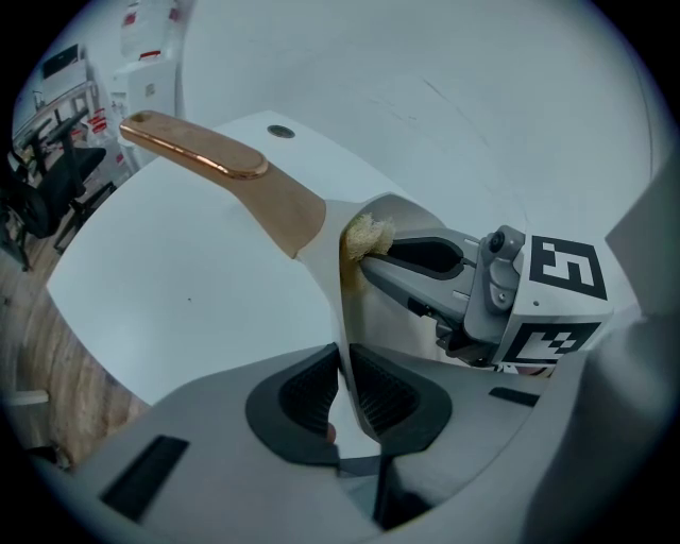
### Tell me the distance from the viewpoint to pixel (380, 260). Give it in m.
Around 0.137 meters

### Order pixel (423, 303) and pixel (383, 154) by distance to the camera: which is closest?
Pixel (423, 303)

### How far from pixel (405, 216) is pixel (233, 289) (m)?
Around 0.222 meters

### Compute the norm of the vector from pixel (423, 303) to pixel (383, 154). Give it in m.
Around 0.645 meters

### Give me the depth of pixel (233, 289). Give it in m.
Around 0.146 meters

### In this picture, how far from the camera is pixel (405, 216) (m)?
Around 0.199 meters

